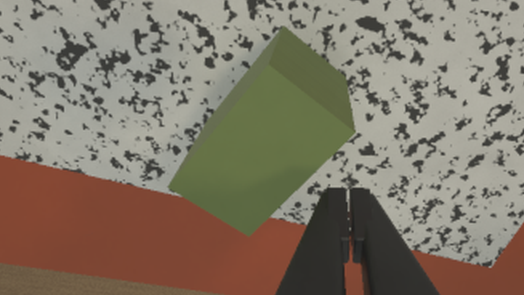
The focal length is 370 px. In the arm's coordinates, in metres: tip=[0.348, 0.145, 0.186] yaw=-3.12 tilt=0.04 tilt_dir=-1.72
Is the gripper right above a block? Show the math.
Block: at (268, 135)
Where the gripper would land: (336, 90)
Error right in the picture ≈ -0.030 m
Error up in the picture ≈ 0.007 m, after correcting for the viewing angle (in raw pixels, the point is below the landing spot)
Picture right, in the arm's axes = (cos(yaw), sin(yaw)) = (cos(-3.12), sin(-3.12)) = (-1.000, -0.022)
Picture up, in the arm's axes = (-sin(yaw), cos(yaw)) = (0.022, -1.000)
Move = error right × picture right + error up × picture up = -0.030 × (-1.000, -0.022) + 0.007 × (0.022, -1.000) = (0.030, -0.006) m
Target = tip + move = (0.348, 0.145) + (0.030, -0.006) = (0.378, 0.139) m
Length of the move = √(0.030² + (-0.006)²) = 0.031 m
Lined up (within 0.02 m)? 0.031 ≥ 0.02, so no
